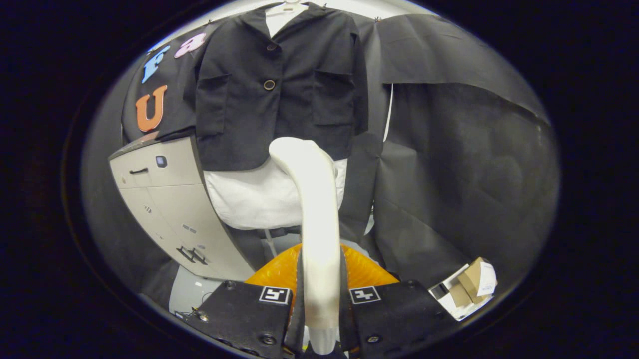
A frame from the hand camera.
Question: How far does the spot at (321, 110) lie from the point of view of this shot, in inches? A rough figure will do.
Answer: 12 inches

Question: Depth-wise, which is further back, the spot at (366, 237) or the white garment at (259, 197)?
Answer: the spot at (366, 237)

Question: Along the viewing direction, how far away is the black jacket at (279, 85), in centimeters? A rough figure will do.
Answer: 25 centimeters

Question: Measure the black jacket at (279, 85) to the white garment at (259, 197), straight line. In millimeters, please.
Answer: 278 millimeters

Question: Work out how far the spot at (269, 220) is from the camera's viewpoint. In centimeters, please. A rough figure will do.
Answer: 37 centimeters

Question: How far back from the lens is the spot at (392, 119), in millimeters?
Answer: 825 millimeters

